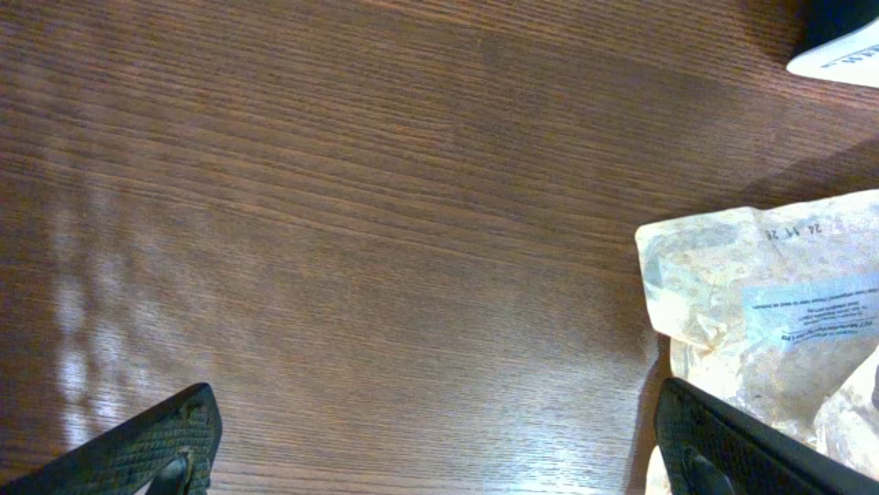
<question>how far do I still have to push forward to be even with the light-blue printed label at x=828, y=308</question>
<answer>13.3cm more.</answer>
<question>The light-blue printed label at x=828, y=308 left of the gripper? True or false?</question>
<answer>false</answer>
